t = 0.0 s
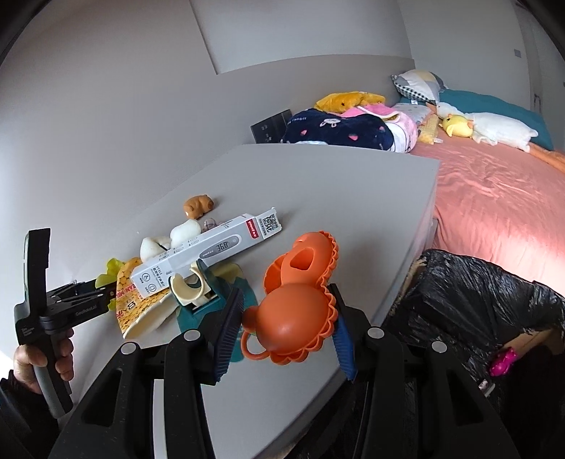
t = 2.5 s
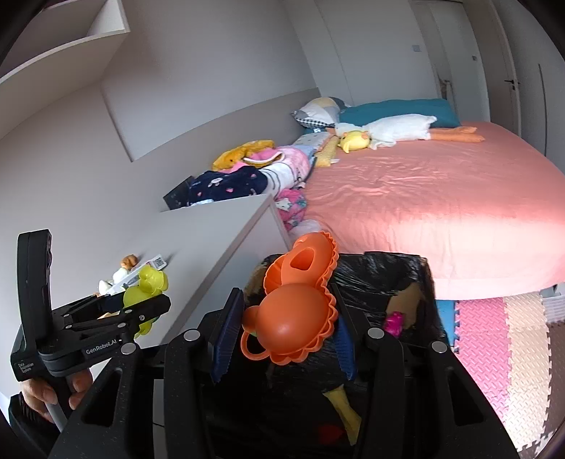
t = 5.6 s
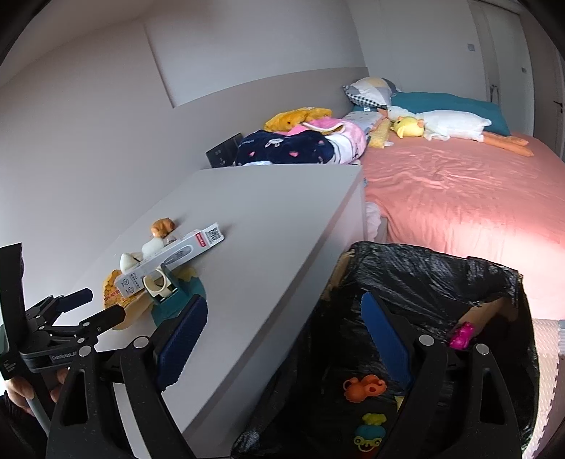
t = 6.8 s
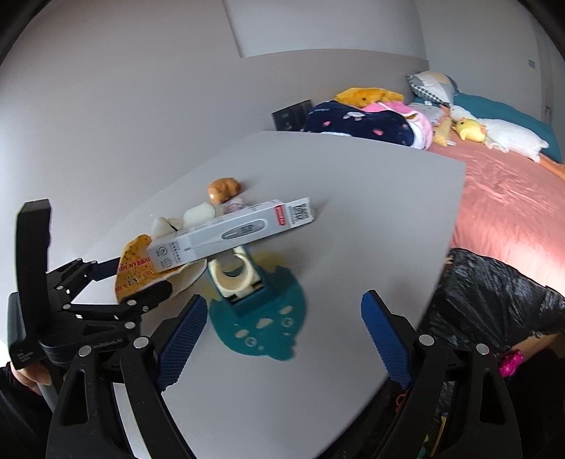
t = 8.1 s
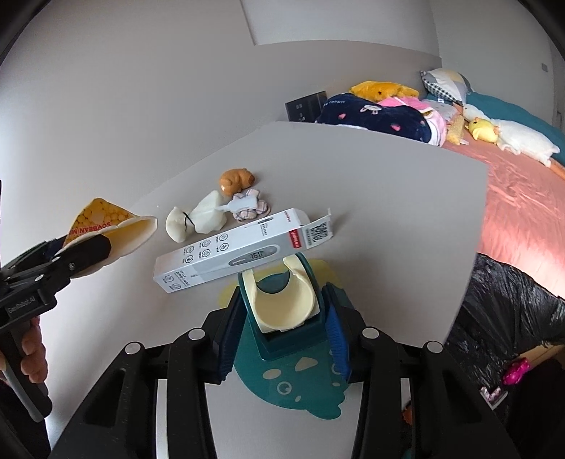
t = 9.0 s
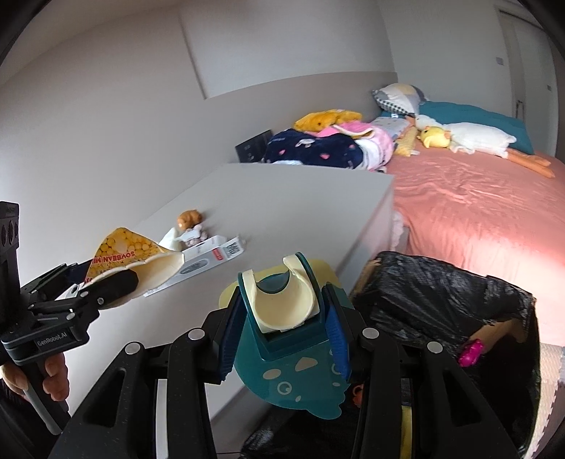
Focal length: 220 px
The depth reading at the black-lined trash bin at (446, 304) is 283 mm.
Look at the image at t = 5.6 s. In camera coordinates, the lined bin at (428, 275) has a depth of 287 mm.
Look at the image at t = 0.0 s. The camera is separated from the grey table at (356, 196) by 255 mm.
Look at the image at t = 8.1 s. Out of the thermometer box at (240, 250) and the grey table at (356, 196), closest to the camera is the thermometer box.
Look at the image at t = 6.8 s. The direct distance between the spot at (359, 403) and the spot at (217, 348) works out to 110 mm.
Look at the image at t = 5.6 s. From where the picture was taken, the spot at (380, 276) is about 341 mm away.
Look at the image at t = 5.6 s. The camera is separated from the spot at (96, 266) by 382 mm.
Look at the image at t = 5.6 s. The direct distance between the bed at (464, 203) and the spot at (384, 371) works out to 653 mm.
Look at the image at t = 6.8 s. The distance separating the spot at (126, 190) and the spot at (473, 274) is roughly 637 mm.
